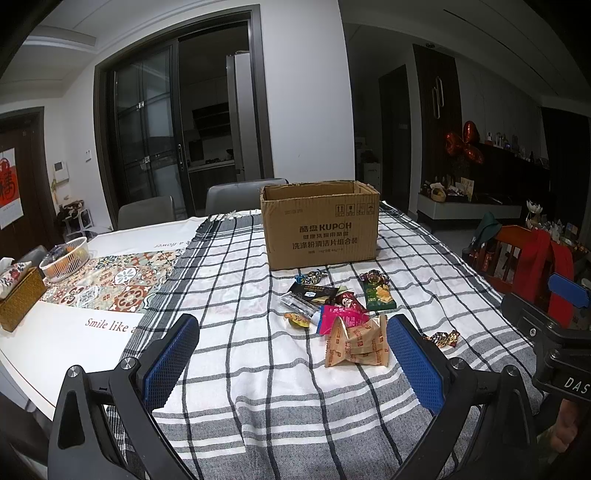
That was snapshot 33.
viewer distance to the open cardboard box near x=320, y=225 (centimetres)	43.1
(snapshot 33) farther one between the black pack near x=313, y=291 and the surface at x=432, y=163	surface at x=432, y=163
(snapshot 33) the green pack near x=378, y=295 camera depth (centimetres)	35.9
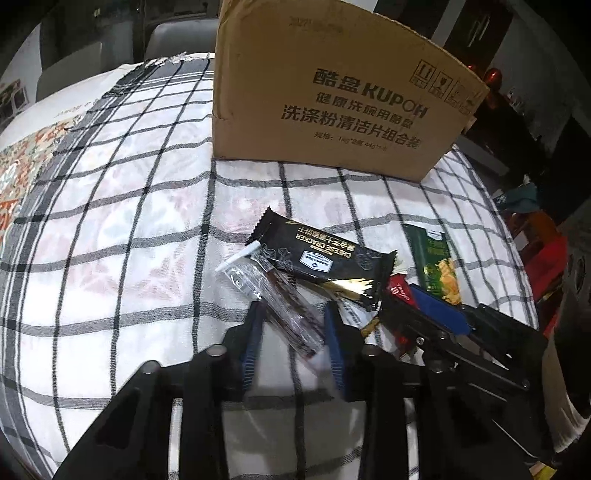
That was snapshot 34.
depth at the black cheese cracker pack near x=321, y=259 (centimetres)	13.7
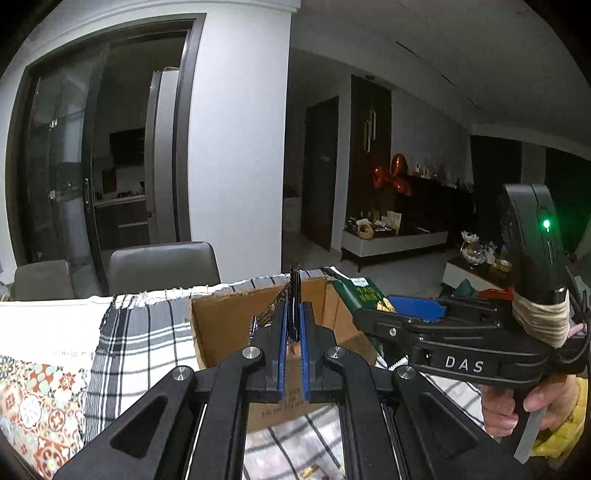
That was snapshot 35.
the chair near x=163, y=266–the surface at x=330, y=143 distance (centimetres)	269.9
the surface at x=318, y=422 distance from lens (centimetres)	25.8
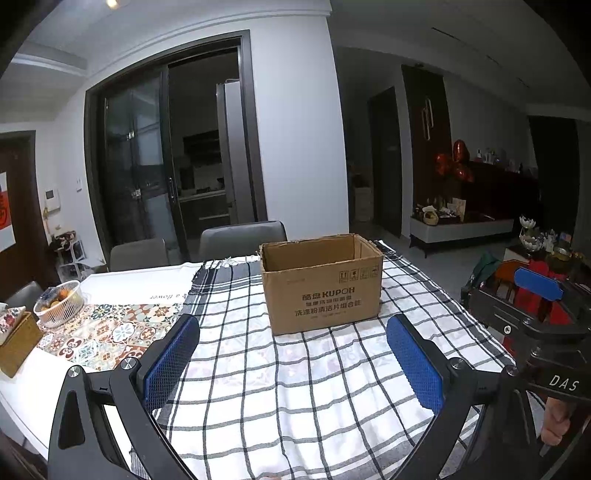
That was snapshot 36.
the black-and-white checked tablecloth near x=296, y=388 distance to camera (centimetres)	32.1
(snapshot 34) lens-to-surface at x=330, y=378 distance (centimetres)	11.9
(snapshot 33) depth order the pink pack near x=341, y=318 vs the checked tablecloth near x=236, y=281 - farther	checked tablecloth
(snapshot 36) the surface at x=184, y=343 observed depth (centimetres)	9.5
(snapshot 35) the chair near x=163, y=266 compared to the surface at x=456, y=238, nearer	chair near x=163, y=266
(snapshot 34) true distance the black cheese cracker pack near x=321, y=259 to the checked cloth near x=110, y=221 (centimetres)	16.0
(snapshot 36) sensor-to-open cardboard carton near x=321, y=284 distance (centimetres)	40.9
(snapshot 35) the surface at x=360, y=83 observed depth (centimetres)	208.6
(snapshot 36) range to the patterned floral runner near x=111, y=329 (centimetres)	46.1
